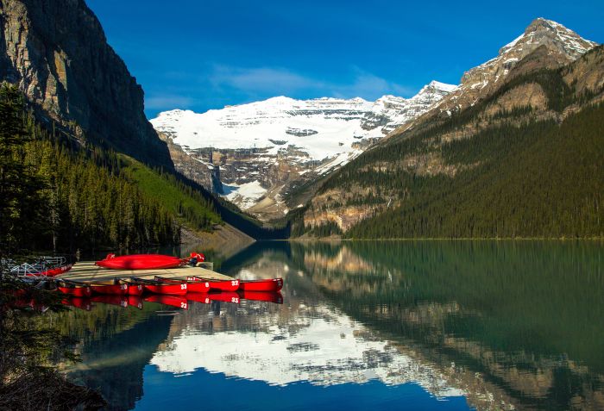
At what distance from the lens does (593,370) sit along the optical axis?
96.4 feet

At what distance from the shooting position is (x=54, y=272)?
6544 cm

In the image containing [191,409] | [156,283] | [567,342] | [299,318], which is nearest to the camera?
[191,409]

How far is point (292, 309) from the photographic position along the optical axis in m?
53.9

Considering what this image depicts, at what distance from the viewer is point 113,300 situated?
5809 cm

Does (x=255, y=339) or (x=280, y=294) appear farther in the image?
(x=280, y=294)

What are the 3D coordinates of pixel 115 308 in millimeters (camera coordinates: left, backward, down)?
(16063, -52062, 8903)

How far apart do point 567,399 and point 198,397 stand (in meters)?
15.7

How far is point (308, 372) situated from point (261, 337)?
992 cm

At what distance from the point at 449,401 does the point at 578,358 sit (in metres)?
10.6

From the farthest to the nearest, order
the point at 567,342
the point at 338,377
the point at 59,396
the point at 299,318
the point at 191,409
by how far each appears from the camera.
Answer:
the point at 299,318 → the point at 567,342 → the point at 338,377 → the point at 191,409 → the point at 59,396

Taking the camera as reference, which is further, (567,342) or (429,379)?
(567,342)

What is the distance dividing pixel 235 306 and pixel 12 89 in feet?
110

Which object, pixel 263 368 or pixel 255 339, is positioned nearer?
pixel 263 368

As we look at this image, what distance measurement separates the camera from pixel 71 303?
2143 inches

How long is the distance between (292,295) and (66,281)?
75.6ft

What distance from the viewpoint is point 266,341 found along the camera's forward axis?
38594 mm

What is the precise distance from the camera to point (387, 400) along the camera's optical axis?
26.0 meters

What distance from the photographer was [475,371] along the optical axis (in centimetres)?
3014

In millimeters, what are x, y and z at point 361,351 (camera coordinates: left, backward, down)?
(-3501, -35344, 8512)

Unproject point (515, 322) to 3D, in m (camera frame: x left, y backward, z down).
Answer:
(-15.40, -43.66, 8.46)

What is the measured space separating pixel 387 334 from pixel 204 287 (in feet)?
95.9

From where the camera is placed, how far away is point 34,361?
2333cm
